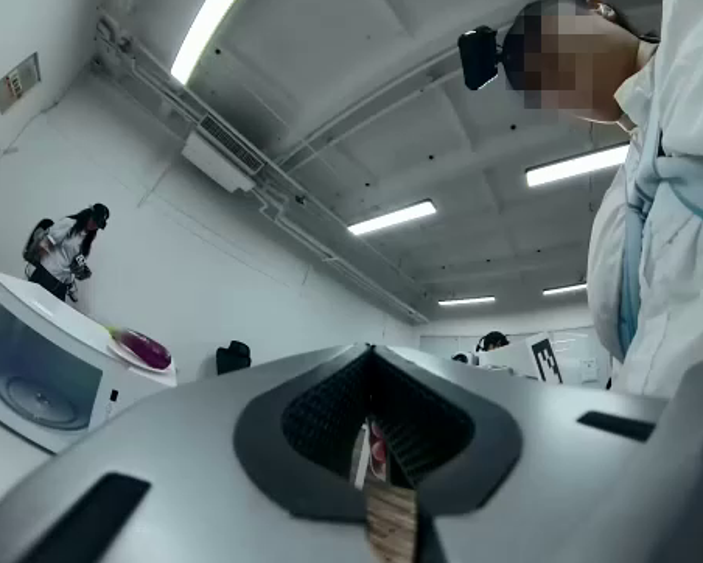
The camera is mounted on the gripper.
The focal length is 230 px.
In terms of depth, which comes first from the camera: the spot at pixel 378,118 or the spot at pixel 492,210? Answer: It looks like the spot at pixel 378,118 is nearer.
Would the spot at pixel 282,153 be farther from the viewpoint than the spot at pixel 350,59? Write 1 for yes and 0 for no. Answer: 1
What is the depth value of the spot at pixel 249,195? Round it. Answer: Somewhere near 10 feet.
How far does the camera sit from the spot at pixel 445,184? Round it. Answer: It's 9 feet away.
